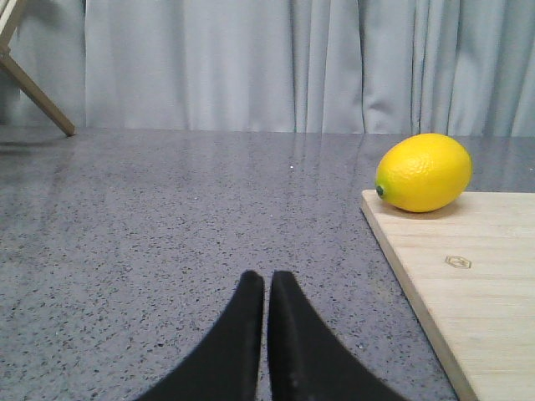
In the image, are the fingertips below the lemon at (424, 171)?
Yes.
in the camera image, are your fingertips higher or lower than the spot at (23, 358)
Higher.
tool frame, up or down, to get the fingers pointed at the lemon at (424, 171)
Down.
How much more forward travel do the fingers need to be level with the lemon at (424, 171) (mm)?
About 219 mm.
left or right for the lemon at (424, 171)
Right.
